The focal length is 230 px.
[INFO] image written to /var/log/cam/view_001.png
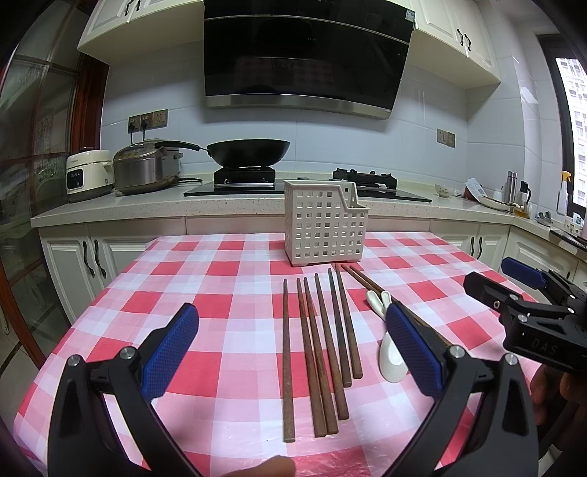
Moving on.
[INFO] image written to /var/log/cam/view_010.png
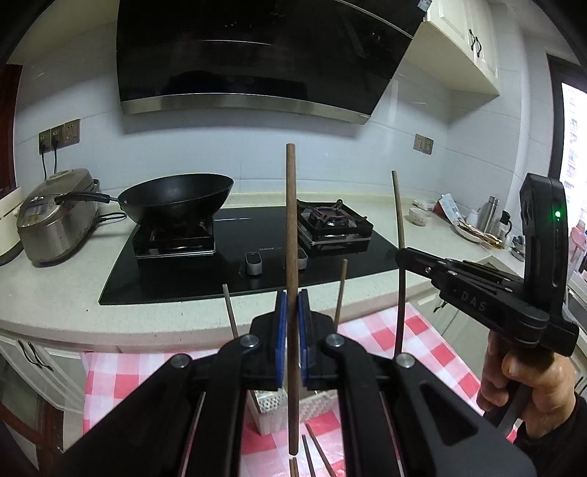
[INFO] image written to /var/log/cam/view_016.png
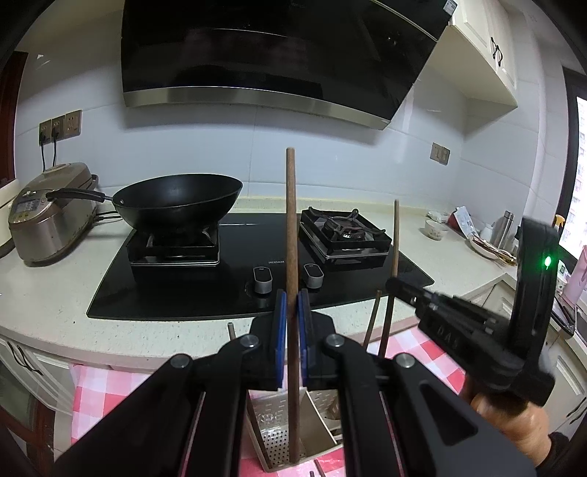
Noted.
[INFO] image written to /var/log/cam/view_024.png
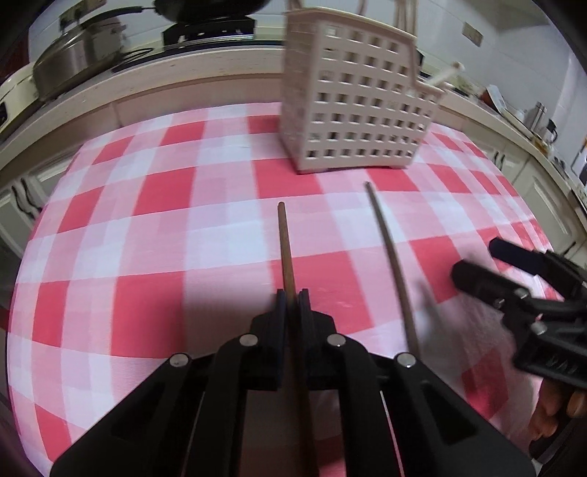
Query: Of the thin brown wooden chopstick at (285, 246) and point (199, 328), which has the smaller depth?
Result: point (199, 328)
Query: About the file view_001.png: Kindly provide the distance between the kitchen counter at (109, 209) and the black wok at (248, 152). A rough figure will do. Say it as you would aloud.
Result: forty-seven centimetres
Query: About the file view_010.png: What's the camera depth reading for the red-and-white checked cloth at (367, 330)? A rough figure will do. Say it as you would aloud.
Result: forty-nine centimetres
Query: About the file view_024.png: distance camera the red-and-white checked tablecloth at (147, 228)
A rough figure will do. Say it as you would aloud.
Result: fifteen centimetres
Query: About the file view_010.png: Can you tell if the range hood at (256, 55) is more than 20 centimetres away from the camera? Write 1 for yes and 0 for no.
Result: 1
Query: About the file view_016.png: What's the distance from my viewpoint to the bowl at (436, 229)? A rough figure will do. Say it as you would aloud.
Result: eighty centimetres
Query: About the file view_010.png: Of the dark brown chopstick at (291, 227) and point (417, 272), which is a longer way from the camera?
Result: point (417, 272)
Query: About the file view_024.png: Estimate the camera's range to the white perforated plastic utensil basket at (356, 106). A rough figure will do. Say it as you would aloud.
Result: fifteen centimetres
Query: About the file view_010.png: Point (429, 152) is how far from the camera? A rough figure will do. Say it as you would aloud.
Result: one hundred eight centimetres
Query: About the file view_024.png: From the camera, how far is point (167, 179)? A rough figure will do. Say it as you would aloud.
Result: nineteen centimetres
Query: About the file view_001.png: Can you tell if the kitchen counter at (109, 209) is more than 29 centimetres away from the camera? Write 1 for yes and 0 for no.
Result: 1
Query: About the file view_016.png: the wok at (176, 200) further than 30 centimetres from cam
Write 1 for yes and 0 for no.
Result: 1
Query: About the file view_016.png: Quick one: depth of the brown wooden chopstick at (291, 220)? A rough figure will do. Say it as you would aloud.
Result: fourteen centimetres
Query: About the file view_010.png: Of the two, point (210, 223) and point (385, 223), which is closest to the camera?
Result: point (210, 223)
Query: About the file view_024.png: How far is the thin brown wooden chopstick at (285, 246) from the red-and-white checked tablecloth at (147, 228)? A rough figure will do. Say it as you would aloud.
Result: eleven centimetres
